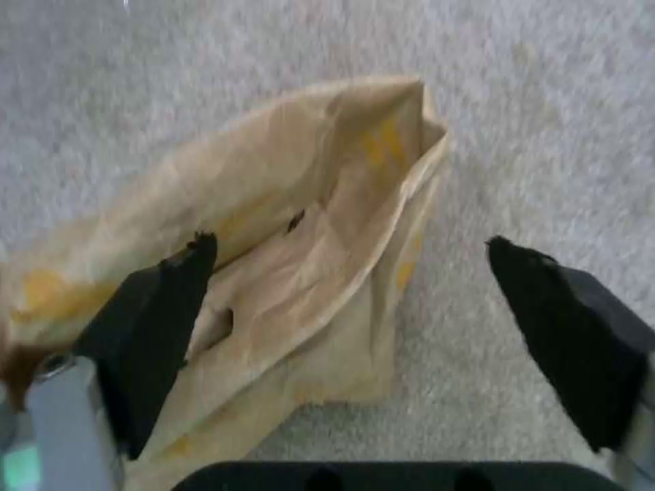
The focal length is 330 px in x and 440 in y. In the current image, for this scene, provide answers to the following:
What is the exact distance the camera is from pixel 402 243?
0.392ft

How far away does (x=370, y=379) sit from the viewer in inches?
5.04

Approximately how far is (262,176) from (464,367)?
11.4 centimetres

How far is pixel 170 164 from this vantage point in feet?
0.333

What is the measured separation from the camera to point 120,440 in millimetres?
74

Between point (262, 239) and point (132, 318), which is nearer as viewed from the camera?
point (132, 318)

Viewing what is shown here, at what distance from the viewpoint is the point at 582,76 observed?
0.634 ft

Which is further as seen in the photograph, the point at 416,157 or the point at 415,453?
the point at 415,453

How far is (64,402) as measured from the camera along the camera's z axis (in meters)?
0.061

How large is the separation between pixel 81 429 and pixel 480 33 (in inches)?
8.93

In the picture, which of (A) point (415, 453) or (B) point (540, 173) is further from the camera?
(B) point (540, 173)

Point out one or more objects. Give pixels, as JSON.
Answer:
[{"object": "tan paper bag", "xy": [273, 260]}]

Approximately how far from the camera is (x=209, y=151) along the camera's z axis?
103 mm

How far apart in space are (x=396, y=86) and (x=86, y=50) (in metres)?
0.174

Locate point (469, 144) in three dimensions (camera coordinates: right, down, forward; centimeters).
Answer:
(7.6, -4.3, 18.1)

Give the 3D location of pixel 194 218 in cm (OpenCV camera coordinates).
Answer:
(-4.3, -0.7, 10.6)

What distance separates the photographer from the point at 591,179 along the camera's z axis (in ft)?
0.590

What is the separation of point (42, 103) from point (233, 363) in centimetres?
15.8
